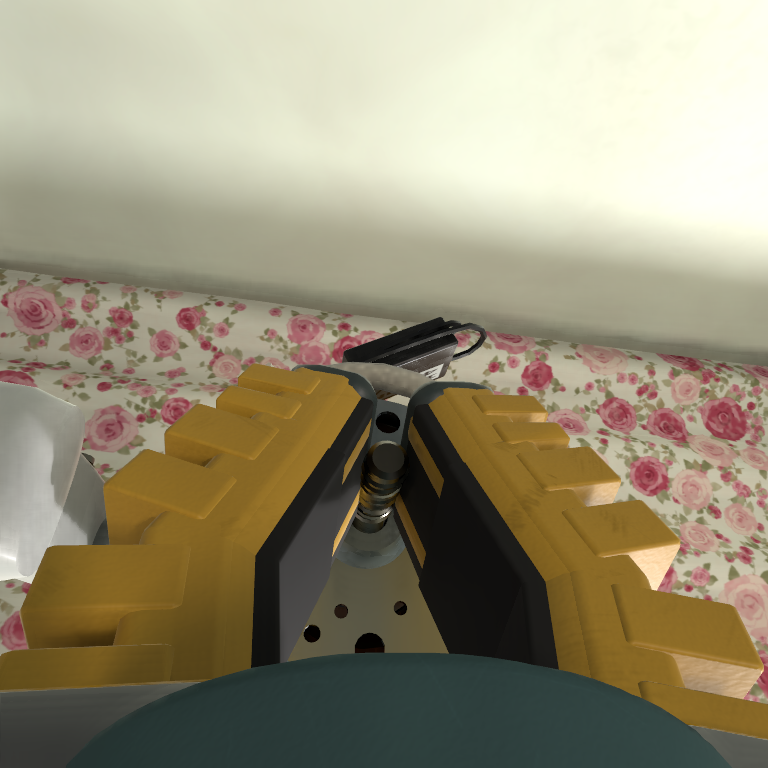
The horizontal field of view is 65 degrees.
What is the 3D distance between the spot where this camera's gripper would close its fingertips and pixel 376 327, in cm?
104.6

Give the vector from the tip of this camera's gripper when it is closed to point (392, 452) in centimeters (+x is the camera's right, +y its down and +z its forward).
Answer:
(0.2, -0.4, -0.4)

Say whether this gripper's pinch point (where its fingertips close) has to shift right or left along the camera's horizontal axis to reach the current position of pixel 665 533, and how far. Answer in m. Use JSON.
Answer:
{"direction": "right", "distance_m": 0.040}

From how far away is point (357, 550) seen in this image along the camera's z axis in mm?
135

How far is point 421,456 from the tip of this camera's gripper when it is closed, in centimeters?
1.1

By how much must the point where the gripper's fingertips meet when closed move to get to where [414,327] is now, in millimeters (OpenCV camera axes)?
(9, -34, 64)

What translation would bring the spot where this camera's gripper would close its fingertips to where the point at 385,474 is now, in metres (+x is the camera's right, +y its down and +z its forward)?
(0.000, 0.000, -0.006)

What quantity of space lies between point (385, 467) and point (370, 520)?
0.02m

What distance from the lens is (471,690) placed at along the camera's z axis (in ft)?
0.14

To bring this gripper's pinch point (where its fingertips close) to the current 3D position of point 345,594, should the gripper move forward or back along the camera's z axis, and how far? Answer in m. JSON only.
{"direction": "forward", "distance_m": 0.018}

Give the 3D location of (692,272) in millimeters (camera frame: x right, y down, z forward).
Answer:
(542, -196, 1061)

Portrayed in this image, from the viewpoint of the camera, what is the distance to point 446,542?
0.10 m

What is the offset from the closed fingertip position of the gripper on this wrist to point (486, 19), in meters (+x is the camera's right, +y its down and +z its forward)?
(0.120, -0.445, 0.592)

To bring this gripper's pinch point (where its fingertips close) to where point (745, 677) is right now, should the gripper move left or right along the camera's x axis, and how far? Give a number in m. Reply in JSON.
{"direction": "right", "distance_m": 0.041}

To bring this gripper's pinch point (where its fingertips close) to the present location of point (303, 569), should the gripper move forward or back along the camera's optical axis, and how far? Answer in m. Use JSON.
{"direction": "back", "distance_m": 0.028}

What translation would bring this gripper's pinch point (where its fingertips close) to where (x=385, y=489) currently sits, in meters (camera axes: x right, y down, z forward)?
(0.000, 0.003, -0.002)

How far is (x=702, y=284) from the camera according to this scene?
108.7 centimetres

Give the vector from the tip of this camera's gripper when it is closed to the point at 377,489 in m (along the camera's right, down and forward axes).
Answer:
(-0.001, 0.003, -0.002)
